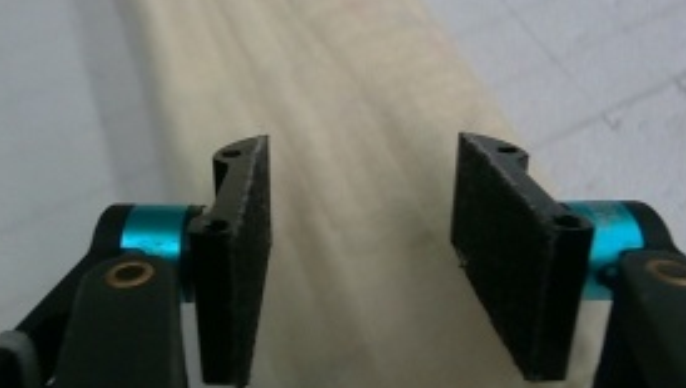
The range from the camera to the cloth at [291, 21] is 157 millimetres.
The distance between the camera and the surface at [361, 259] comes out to 127 millimetres.
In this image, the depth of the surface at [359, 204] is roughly 133 millimetres.
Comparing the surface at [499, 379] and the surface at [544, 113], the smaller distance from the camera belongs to the surface at [499, 379].
